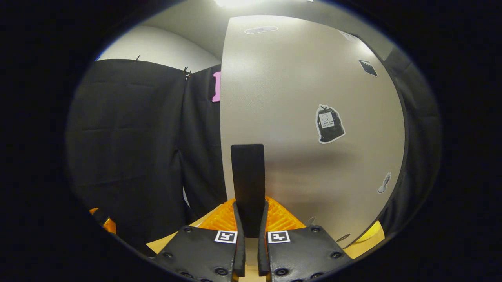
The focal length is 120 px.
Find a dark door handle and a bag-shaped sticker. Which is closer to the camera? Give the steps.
Dark door handle: at (248, 176), depth: about 12.2 cm
Bag-shaped sticker: at (329, 124), depth: about 14.5 cm
Compare the depths: 12.2 < 14.5
Closer: dark door handle
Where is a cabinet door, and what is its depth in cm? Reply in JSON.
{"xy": [313, 117], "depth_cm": 14.8}
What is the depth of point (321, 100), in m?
0.146
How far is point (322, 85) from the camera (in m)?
0.143
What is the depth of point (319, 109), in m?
0.147
